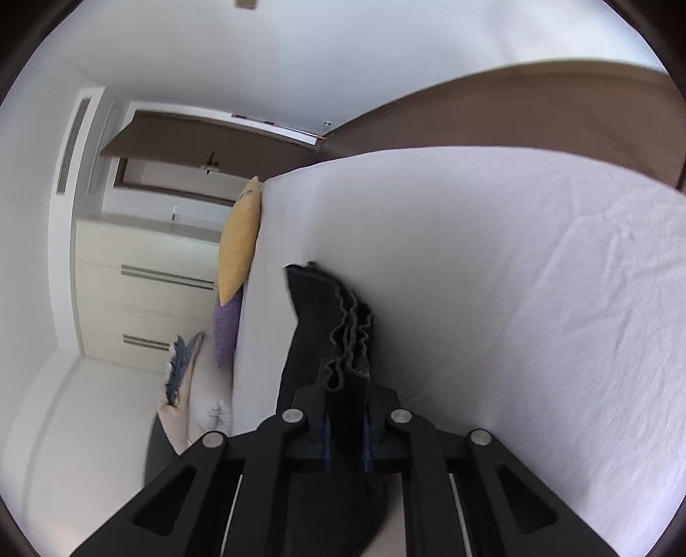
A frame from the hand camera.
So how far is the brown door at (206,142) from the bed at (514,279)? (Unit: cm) 294.5 centimetres
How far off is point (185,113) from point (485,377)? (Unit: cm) 345.8 centimetres
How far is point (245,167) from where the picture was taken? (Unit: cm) 221.9 centimetres
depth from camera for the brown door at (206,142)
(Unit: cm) 210.6 centimetres
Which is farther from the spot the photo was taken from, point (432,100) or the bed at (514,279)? point (432,100)
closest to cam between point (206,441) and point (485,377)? point (206,441)
